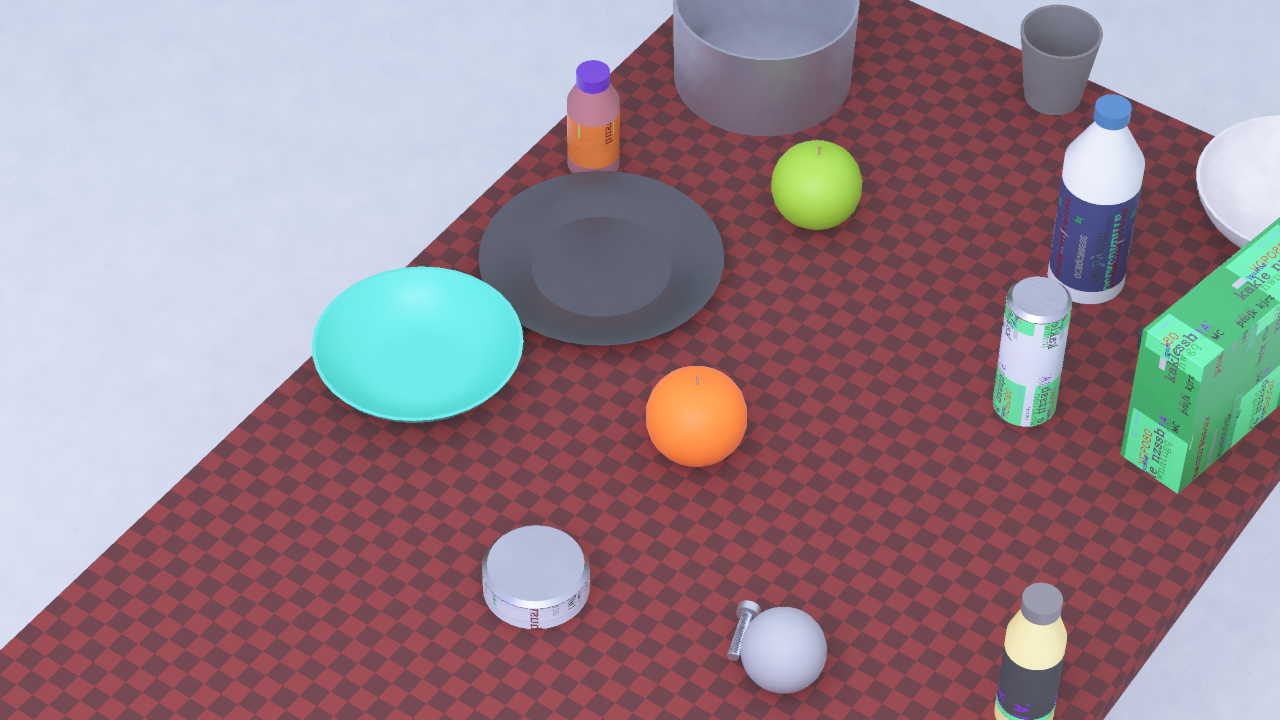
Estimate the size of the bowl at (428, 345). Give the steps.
True size ≈ 17.7 cm
Edges: (312, 345), (522, 345)
Apparent size = 522 - 312 = 210 px
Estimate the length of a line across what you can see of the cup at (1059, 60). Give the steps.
True size ≈ 6.5 cm
Edges: (1022, 60), (1094, 60)
Apparent size = 1094 - 1022 = 72 px
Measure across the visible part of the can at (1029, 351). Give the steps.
True size ≈ 5.1 cm
Edges: (1000, 347), (1063, 356)
Apparent size = √((1063 - 1000)² + (356 - 347)²) = 64 px
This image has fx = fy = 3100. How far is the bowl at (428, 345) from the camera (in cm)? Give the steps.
Depth = focal length × true size / apparent size = 3100 × 17.7 / 210 = 261.3 cm
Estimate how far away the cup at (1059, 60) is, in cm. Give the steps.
Depth = focal length × true size / apparent size = 3100 × 6.5 / 72 = 279.9 cm
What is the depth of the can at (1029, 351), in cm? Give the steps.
Depth = focal length × true size / apparent size = 3100 × 5.1 / 64 = 247.0 cm
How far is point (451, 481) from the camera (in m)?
2.552
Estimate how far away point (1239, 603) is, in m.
3.493
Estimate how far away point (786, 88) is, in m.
2.794
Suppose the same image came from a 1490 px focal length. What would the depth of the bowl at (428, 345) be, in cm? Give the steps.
Depth = focal length × true size / apparent size = 1490 × 17.7 / 210 = 125.6 cm
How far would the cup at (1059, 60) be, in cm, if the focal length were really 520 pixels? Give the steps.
Depth = focal length × true size / apparent size = 520 × 6.5 / 72 = 46.9 cm
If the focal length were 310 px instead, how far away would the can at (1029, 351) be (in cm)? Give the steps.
Depth = focal length × true size / apparent size = 310 × 5.1 / 64 = 24.7 cm
